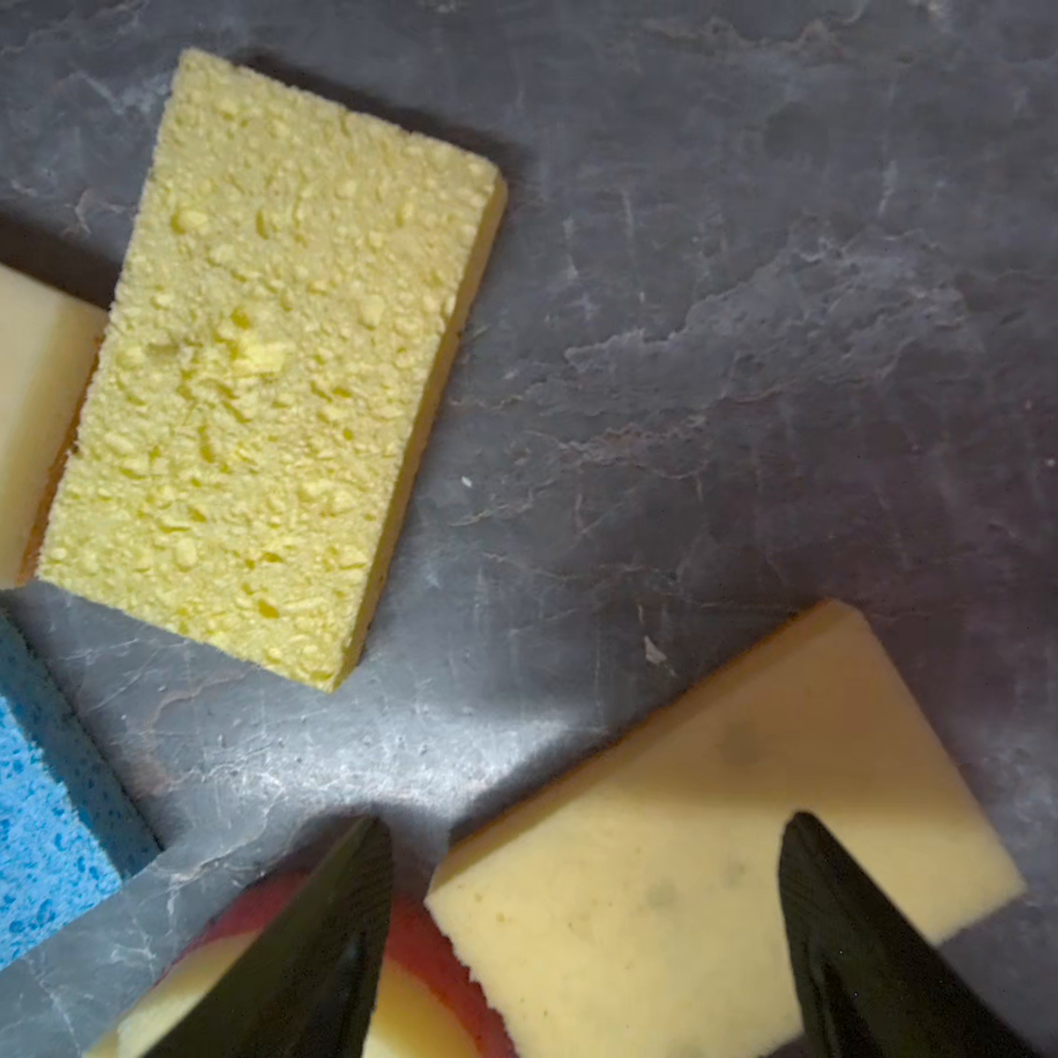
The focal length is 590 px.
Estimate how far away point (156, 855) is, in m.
0.157
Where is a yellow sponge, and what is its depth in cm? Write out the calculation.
Pixel: (316, 222)
Edge pixels: (182, 633), (349, 111)
Apparent span = sqrt((349 - 182)^2 + (633 - 111)^2) = 548 px
Real span ≈ 12.0 cm
Distance = focal length * real span / apparent span = 590 * 12.0 / 548 = 12.9 cm
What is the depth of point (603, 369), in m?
0.148
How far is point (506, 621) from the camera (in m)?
0.152
